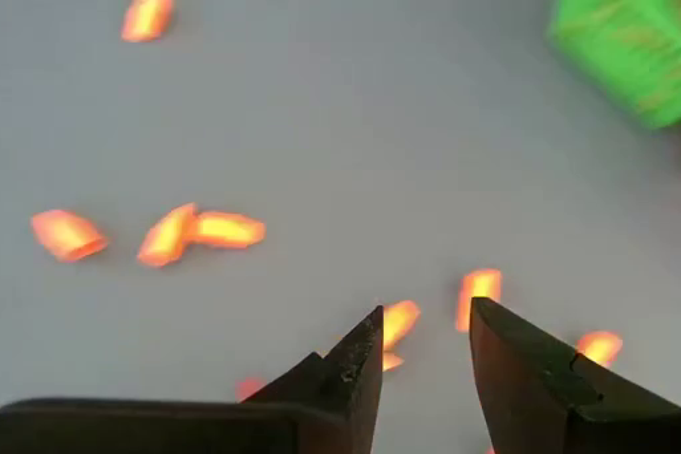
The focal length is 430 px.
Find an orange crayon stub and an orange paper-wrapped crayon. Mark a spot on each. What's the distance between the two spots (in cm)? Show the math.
Orange crayon stub: at (68, 232), depth ~ 17.2 cm
Orange paper-wrapped crayon: at (223, 230), depth ~ 18.3 cm
Offset across the image ~ 5.9 cm
Depth offset = 18.3 - 17.2 = 1.1 cm
Total distance = sqrt(offset across the image**2 + depth offset**2) = sqrt(5.9**2 + 1.1**2) = 6.0 cm
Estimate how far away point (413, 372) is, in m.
0.18
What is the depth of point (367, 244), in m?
0.20
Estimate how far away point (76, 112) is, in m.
0.20
